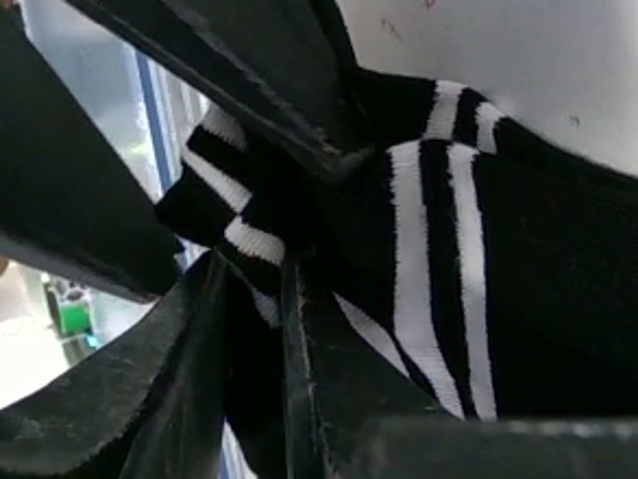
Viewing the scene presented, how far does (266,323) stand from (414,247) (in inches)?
1.12

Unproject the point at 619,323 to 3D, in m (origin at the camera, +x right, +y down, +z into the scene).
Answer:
(0.035, 0.010, 0.104)

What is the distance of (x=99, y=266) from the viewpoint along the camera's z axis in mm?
135

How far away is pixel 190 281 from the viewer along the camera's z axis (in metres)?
0.129

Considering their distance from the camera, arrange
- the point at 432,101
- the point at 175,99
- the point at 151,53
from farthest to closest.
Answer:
the point at 175,99 → the point at 432,101 → the point at 151,53

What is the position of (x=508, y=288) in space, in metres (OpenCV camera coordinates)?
(0.026, 0.007, 0.119)

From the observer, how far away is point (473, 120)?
0.416 feet

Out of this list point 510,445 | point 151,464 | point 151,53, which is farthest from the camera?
point 151,53

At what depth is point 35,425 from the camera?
77 millimetres

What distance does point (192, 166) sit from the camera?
0.452 feet

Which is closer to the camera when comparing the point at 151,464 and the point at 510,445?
the point at 510,445

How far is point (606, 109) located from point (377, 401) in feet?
0.165

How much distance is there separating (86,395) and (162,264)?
0.198ft

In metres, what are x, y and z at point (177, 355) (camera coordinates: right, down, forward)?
(-0.016, 0.013, 0.099)

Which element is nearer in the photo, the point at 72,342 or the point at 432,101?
the point at 432,101

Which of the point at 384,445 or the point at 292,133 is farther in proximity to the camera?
the point at 292,133

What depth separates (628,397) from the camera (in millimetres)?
105

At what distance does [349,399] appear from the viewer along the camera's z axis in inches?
3.42

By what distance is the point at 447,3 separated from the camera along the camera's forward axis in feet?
0.446

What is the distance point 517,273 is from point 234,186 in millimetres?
46

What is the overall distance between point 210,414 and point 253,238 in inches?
1.17

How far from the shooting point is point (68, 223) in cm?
13.4

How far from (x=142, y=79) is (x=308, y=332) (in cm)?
24.1
